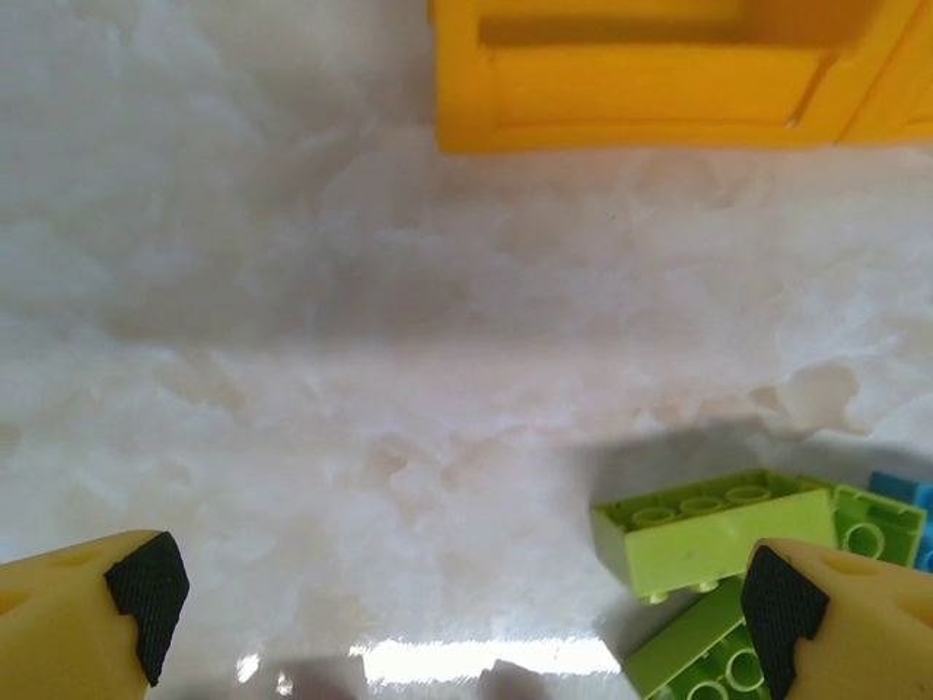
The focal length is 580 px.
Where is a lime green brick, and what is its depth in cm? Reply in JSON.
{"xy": [668, 540], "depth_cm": 16.5}
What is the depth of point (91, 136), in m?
0.182
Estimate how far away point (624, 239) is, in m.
0.196
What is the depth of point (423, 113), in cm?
19.1
